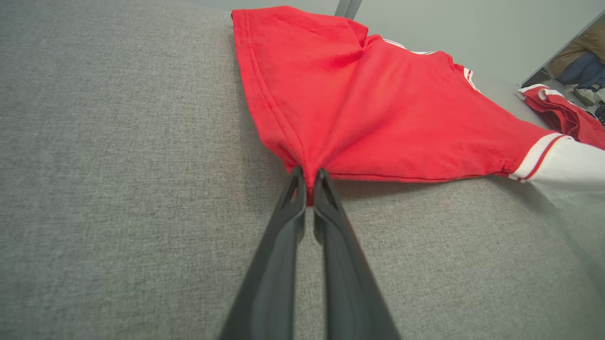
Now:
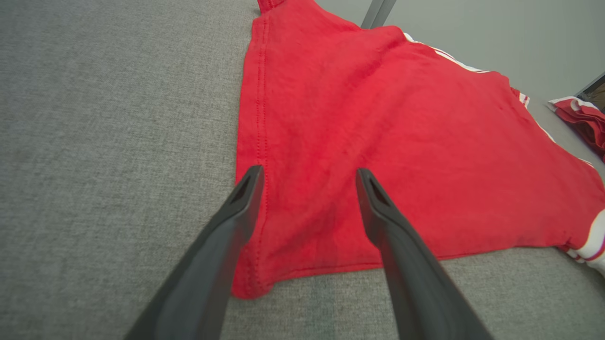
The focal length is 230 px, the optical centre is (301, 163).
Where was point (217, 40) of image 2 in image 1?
[198, 91]
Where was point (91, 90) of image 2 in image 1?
[77, 188]
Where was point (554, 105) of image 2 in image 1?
[523, 93]
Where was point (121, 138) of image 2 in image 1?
[123, 243]
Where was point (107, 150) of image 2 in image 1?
[112, 262]
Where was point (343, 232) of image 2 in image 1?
hidden
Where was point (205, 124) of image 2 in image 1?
[206, 206]
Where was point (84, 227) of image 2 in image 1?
out of view
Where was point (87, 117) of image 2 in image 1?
[80, 225]
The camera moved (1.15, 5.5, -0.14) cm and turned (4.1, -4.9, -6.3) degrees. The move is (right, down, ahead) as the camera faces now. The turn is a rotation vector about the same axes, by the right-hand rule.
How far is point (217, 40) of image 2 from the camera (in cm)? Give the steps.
Same point in image 1: (198, 91)
Lens distortion: small
Corrected for the turn = (198, 91) rotated by (-4.1, 4.9, 6.3) degrees = (230, 101)
Shift in y = 101 − 40 = 61 px
Pixels from centre = 101 − 163 = -62 px
Depth = (focal length × move down − pixels from centre × move ahead) / shift = (230 × 5.5 − (-62) × (-0.14)) / 61 = (1265 − 8.68) / 61 = 1256.32 / 61 = 20.6 cm
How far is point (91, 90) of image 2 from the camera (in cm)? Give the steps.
Same point in image 1: (77, 188)
Lens distortion: too large to triangulate
Depth by eye ≈ 13.5 cm
